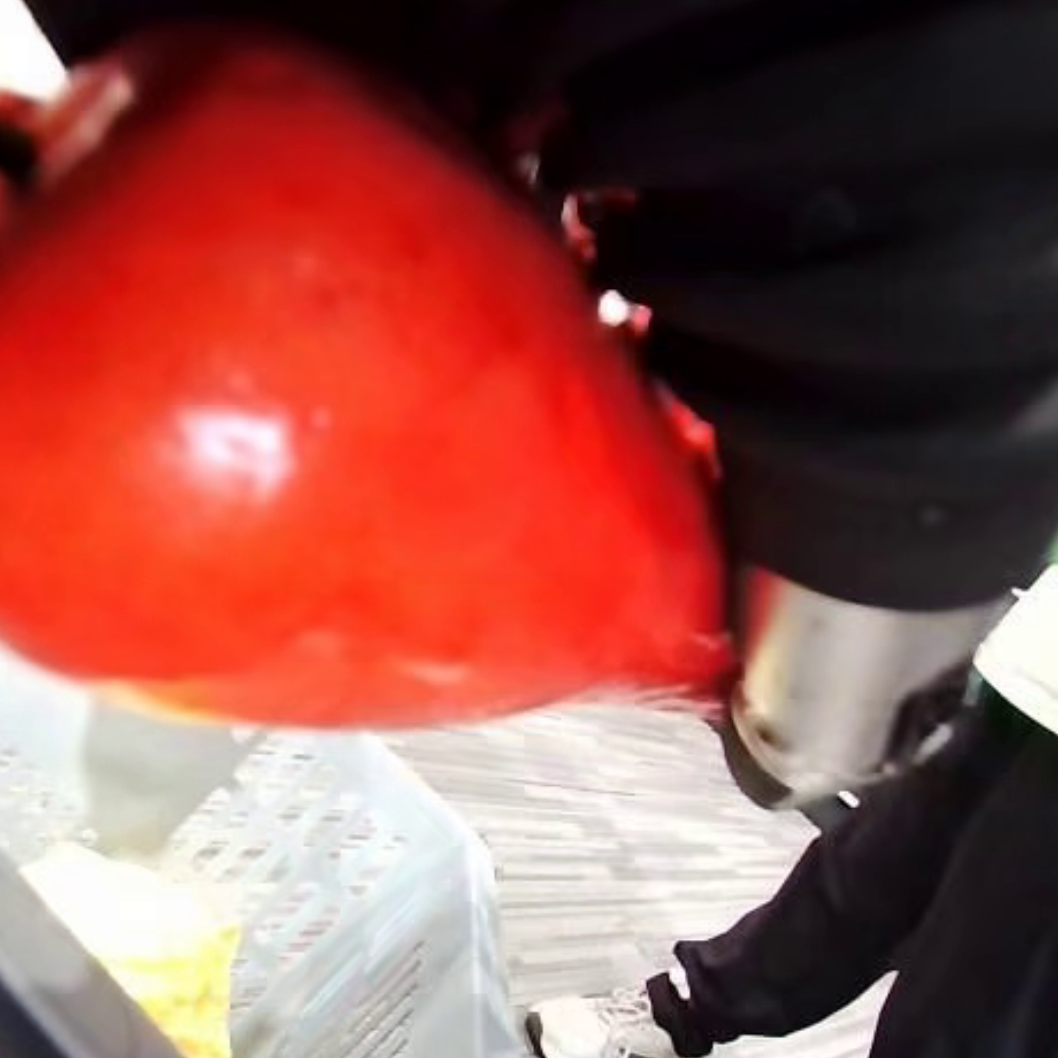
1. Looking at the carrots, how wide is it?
7.0 centimeters
